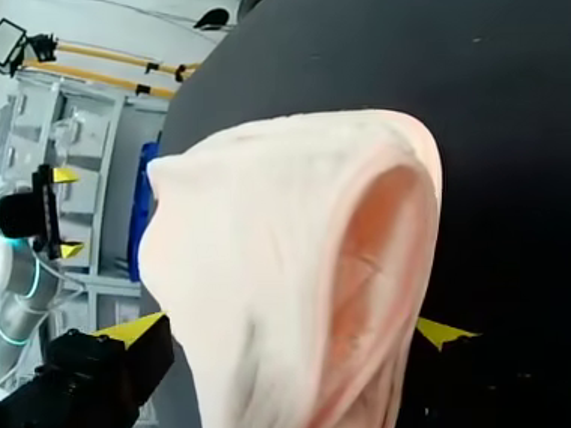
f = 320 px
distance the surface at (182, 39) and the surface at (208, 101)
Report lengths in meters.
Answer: 2.088 m
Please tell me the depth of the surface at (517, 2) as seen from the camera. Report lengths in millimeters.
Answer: 69 mm
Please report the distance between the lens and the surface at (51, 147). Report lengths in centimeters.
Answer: 152.7 cm
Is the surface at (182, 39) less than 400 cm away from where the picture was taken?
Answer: yes
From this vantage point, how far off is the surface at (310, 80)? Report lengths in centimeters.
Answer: 18.0 cm
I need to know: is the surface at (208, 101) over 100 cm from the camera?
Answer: no
